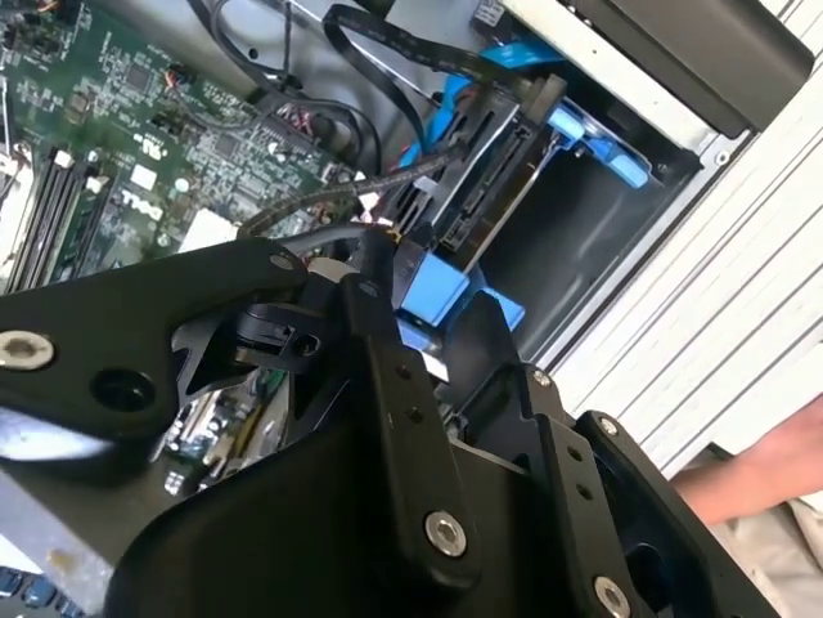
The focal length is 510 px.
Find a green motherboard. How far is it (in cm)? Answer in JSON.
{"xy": [126, 166], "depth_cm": 32.3}
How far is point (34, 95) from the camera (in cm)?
30.5
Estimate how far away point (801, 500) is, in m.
0.668
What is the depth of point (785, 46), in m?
0.168
